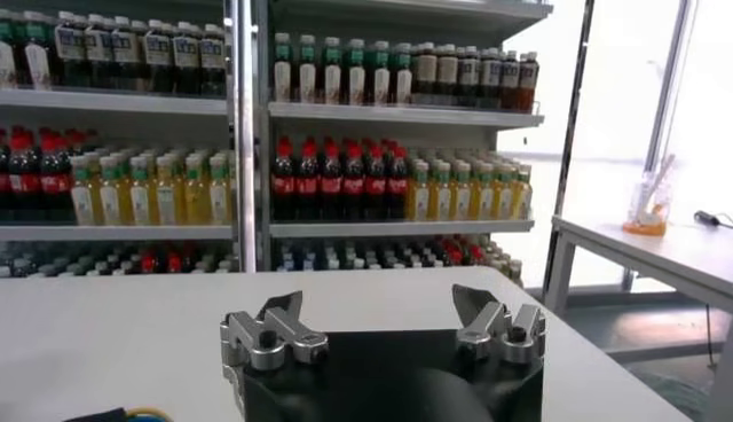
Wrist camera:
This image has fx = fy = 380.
> The surface at (619, 83) is further than the surface at (96, 95) by how much?
0.92 metres.
> depth from camera for the surface at (199, 241)
1.31 metres.
> checking depth order, the surface at (233, 18) or the surface at (507, 220) nearer the camera?
The surface at (233, 18).
> How far does the camera sit from the surface at (698, 80)?
2.01 metres.
> How far back from the lens is the surface at (613, 29)?
1.83 metres.
> What distance separates the surface at (613, 29) from the surface at (233, 18)?
1.81 metres.
